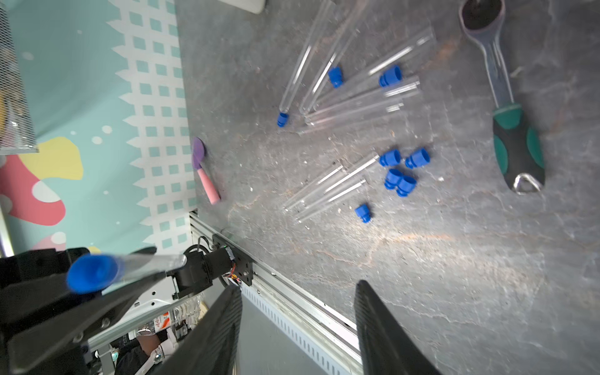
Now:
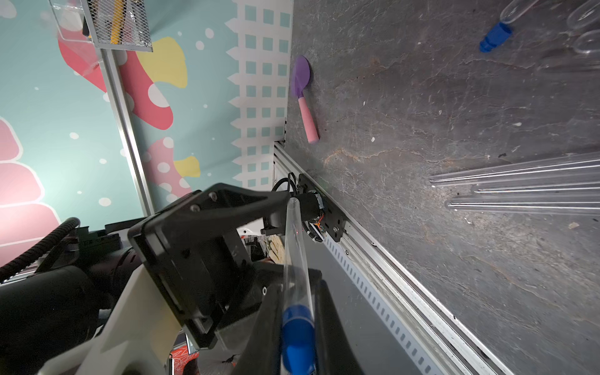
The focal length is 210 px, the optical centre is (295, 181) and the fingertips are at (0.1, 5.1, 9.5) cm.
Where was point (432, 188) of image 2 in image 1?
[287, 212]
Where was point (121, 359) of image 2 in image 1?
out of view
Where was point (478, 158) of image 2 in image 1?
[298, 186]
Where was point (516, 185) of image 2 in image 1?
[315, 195]
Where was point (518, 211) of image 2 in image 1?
[321, 210]
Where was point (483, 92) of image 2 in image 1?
[289, 147]
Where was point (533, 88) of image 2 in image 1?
[304, 143]
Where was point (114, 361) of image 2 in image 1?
out of view
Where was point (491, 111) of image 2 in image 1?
[294, 157]
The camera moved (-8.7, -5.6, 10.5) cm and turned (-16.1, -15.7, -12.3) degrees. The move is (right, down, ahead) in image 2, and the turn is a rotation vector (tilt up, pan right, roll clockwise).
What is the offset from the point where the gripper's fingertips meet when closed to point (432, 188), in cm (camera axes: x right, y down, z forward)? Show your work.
Match in image 1: (287, 212)
Lens distortion: small
Without the rotation = (287, 212) rotated by (16.1, 15.7, 12.3) degrees = (345, 157)
Shift in x = 345 - 432 = -87 px
Pixels from centre = 345 - 295 = 50 px
Depth = (focal length * move right - pixels from centre * move ahead) / shift = (210 * (-8.7) - 50 * 10.5) / (-87) = (-1827 - 525) / (-87) = -2352 / (-87) = 27.0 cm
Right of the camera = (x - centre x) * depth / focal length = (432 - 295) * 27.0 / 210 = 17.6 cm
Down from the camera = (y - centre y) * depth / focal length = (188 - 181) * 27.0 / 210 = 0.9 cm
Offset = (right, down, depth) - fingertips = (17.6, 0.9, 27.0) - (0.1, 5.1, 9.5) = (17.5, -4.2, 17.5) cm
Is that point where the fingertips would close? no
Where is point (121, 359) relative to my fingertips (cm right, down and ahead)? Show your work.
Match in image 1: out of view, so can't triangulate
Depth by eye ~ 8.2 cm
Right of the camera ~ -6.8 cm
Down from the camera ~ 6.5 cm
Offset = (right, down, depth) - fingertips = (-6.8, 6.5, 8.2) - (0.1, 5.1, 9.5) = (-6.9, 1.4, -1.3) cm
Is that point where the fingertips would close? no
